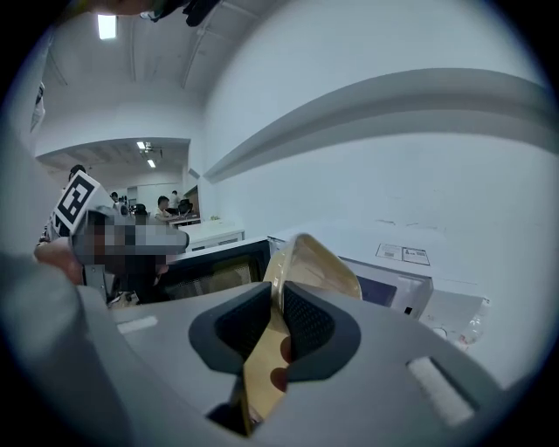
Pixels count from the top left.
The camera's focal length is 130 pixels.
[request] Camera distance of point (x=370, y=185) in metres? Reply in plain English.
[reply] The camera is separated from point (x=370, y=185) by 0.479 meters.
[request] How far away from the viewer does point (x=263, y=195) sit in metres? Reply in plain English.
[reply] The distance between the camera and point (x=263, y=195) comes out to 1.055 meters.
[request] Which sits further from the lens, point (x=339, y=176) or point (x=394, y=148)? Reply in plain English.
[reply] Between point (x=394, y=148) and point (x=339, y=176), the object deeper in the scene is point (x=339, y=176).
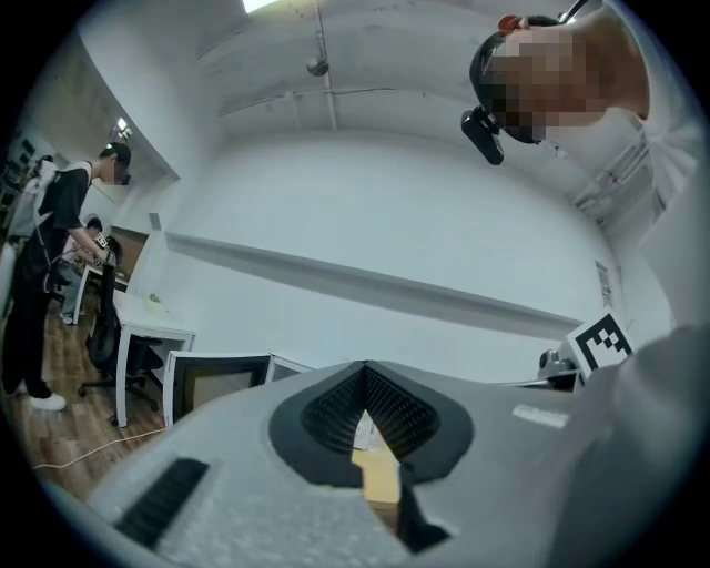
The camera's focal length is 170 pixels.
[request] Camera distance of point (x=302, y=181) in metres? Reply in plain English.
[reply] The camera is separated from point (x=302, y=181) by 1.212 meters.
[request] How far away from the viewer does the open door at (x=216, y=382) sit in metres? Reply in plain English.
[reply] The distance between the camera and the open door at (x=216, y=382) comes out to 0.362 meters.
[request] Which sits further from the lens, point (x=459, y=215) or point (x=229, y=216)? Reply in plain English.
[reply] Between point (x=229, y=216) and point (x=459, y=215), the object deeper in the scene is point (x=229, y=216).
